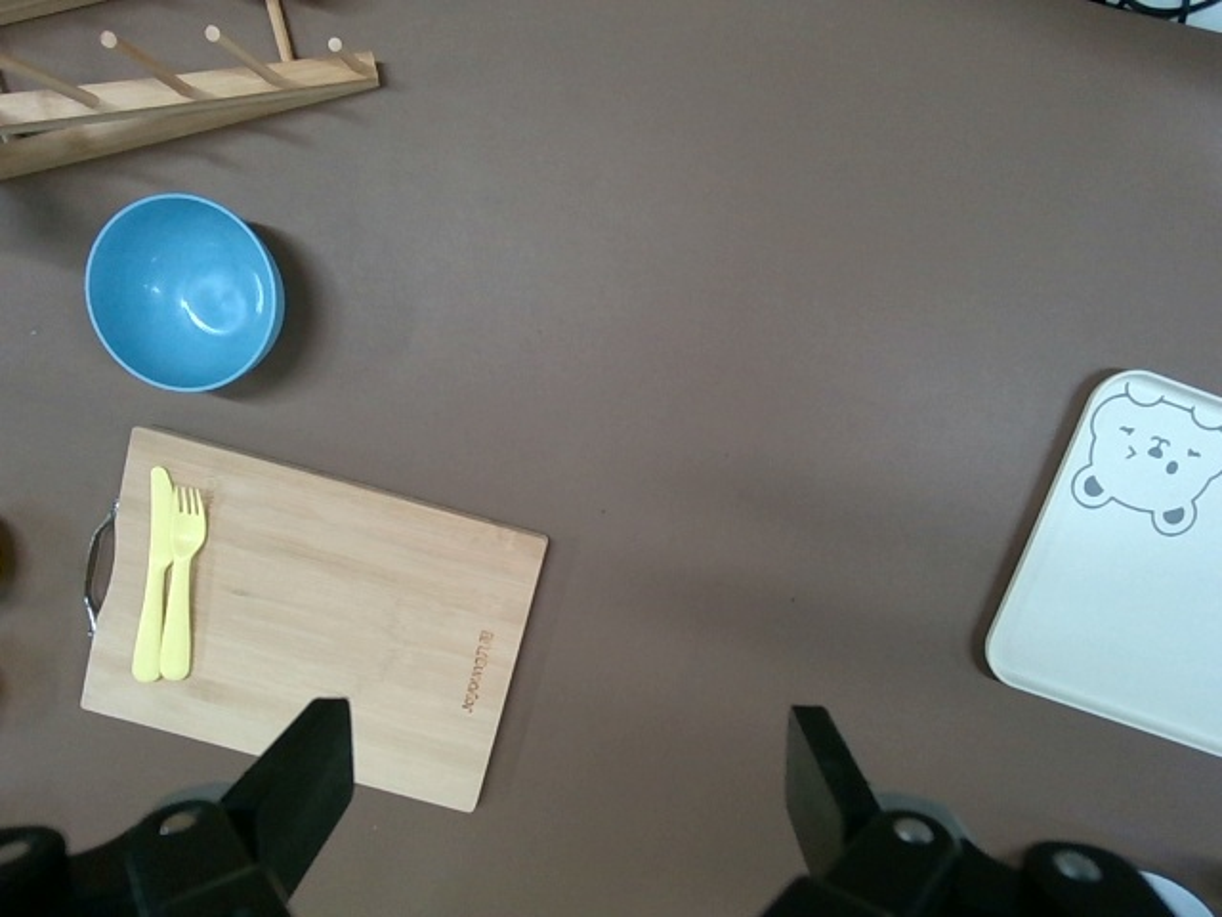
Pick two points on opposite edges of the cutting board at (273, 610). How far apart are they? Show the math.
Actual size ≈ 32.4 cm
Opposite edges: (113, 567), (511, 675)
Apparent size = √((511 - 113)² + (675 - 567)²) = 412 px
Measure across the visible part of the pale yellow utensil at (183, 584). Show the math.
Actual size ≈ 15.4 cm
Opposite edges: (174, 679), (193, 489)
Apparent size = √((193 - 174)² + (679 - 489)²) = 191 px
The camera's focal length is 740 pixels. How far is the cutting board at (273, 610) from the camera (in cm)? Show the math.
Depth = focal length · actual size / apparent size = 740 · 32.4 / 412 = 58.2 cm
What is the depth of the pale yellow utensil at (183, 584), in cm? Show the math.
Depth = focal length · actual size / apparent size = 740 · 15.4 / 191 = 59.7 cm
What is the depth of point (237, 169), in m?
0.553
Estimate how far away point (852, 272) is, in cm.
56.1
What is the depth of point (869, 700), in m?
0.601
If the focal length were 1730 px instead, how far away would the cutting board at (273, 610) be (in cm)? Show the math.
Depth = focal length · actual size / apparent size = 1730 · 32.4 / 412 = 136.0 cm
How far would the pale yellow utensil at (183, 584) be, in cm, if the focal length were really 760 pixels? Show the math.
Depth = focal length · actual size / apparent size = 760 · 15.4 / 191 = 61.3 cm
